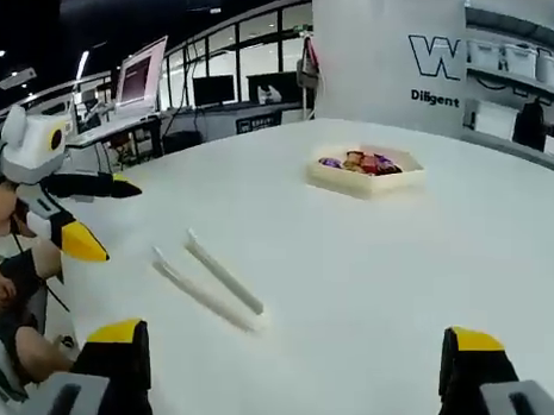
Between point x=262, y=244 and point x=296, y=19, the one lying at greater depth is point x=296, y=19.
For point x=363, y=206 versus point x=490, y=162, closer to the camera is point x=363, y=206.
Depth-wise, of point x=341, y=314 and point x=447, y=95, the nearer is point x=341, y=314.
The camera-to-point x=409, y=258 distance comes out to 0.222 m.
